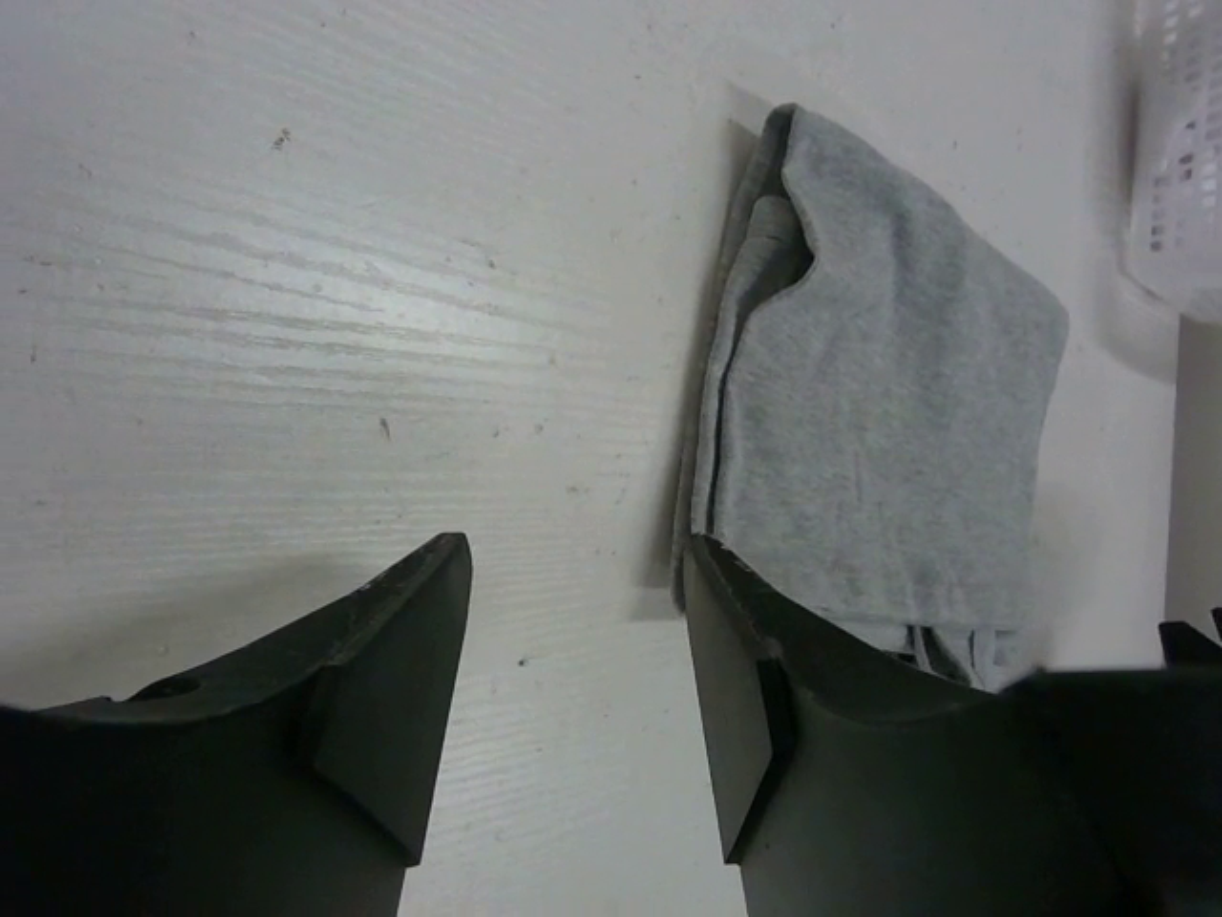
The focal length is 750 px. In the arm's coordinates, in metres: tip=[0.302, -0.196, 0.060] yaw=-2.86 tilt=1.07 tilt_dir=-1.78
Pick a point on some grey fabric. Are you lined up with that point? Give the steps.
Grey fabric: at (884, 358)
Going straight down, the gripper lands at: (455, 536)
Gap right in the image: about 0.174 m
Gap up in the image: about 0.059 m
Image right, in the arm's axes = (cos(yaw), sin(yaw)) = (cos(-2.86), sin(-2.86)) = (-0.961, -0.278)
Image up, in the arm's axes = (-sin(yaw), cos(yaw)) = (0.278, -0.961)
Move = gap right * image right + gap up * image up = 0.174 * (-0.961, -0.278) + 0.059 * (0.278, -0.961) = (-0.151, -0.105) m
Target = tip + move = (0.302, -0.196) + (-0.151, -0.105) = (0.151, -0.301) m
Distance to move = sqrt((-0.151)^2 + (-0.105)^2) = 0.184 m
Lined up (within 0.02 m)? 0.184 >= 0.02, so no
